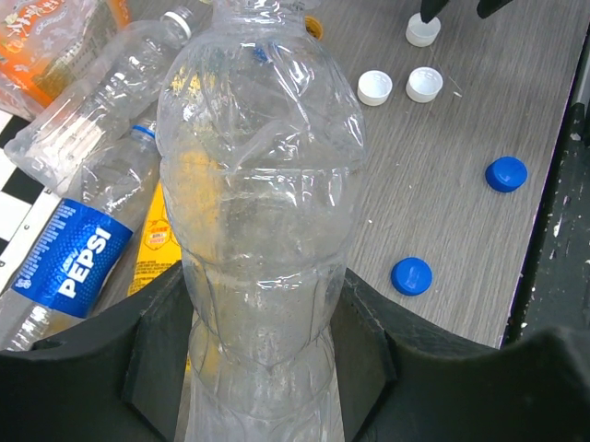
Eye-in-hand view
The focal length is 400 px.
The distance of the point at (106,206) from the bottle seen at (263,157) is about 24.0 cm.
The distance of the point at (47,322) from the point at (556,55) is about 51.4 cm.
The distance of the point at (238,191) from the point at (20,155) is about 28.8 cm.
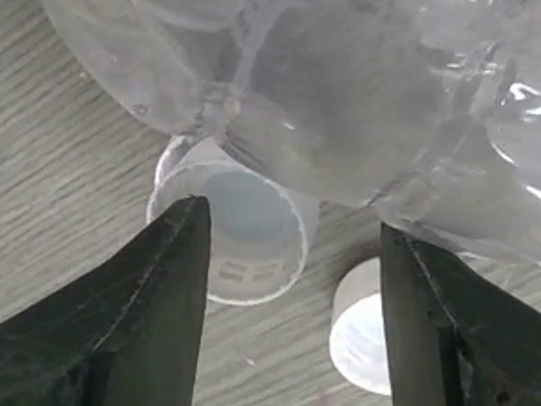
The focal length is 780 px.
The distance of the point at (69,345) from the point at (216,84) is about 5.2 cm.
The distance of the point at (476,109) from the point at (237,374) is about 10.2 cm.
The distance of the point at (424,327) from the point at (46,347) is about 4.2 cm.
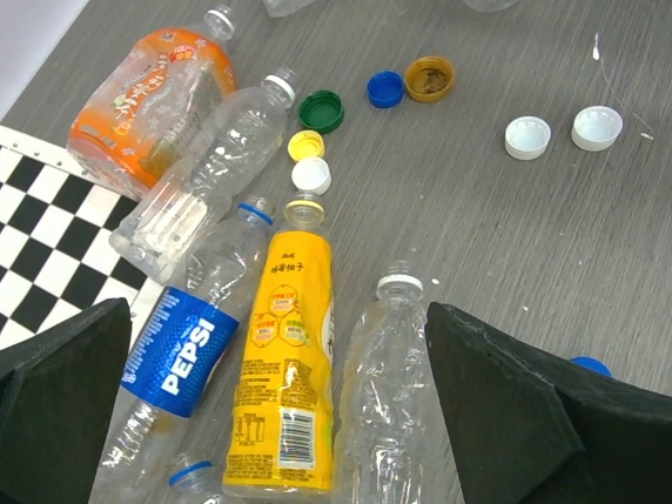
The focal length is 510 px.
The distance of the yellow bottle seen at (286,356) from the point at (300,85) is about 24.6 cm.
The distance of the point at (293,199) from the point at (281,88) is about 9.8 cm.
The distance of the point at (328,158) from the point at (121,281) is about 20.9 cm.
